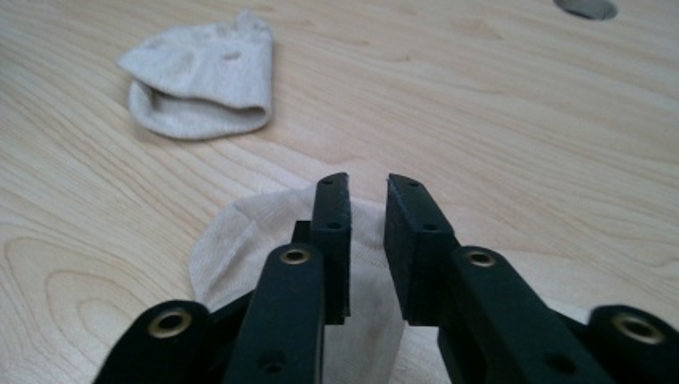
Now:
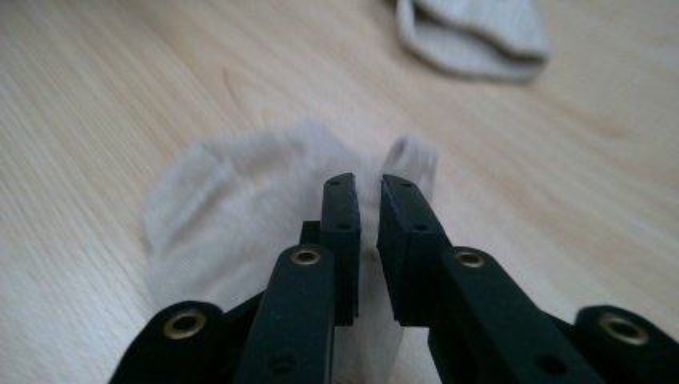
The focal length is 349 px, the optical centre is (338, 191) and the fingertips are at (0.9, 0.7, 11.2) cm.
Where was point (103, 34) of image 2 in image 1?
out of view
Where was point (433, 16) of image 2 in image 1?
[162, 93]
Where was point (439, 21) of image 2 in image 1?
[168, 96]
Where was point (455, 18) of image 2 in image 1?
[178, 91]
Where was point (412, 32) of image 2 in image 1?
[140, 112]
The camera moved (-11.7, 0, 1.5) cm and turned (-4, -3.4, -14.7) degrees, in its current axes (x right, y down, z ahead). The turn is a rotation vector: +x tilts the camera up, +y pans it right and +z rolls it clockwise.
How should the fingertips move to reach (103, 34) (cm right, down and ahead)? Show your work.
Match in image 1: out of view, so can't triangulate
Depth by eye ~ 16.9 cm
Right of the camera ~ -11.5 cm
Down from the camera ~ -7.7 cm
From the fingertips = (right, down, depth) - fingertips = (-11.5, -7.7, 16.9) - (0.9, 0.7, 11.2) = (-12.4, -8.4, 5.7) cm
Between the fingers? no
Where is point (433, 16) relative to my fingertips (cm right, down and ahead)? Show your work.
Match in image 1: (162, 93)
Lens distortion: small
Corrected for the turn = (162, 93) rotated by (4, 3.4, 14.7) degrees = (216, 30)
Shift in x = 216 - 433 = -217 px
Pixels from centre = 216 - 338 = -122 px
Depth = (focal length * move right - pixels from centre * move ahead) / shift = (349 * (-11.7) - (-122) * 1.5) / (-217) = (-4083.3 - (-183)) / (-217) = -3900.3 / (-217) = 18.0 cm
Right of the camera = (x - centre x) * depth / focal length = (433 - 338) * 18.0 / 349 = 4.9 cm
Down from the camera = (y - centre y) * depth / focal length = (16 - 191) * 18.0 / 349 = -9.0 cm
From the fingertips = (right, down, depth) - fingertips = (4.9, -9.0, 18.0) - (0.9, 0.7, 11.2) = (4.0, -9.7, 6.8) cm
Between the fingers? no
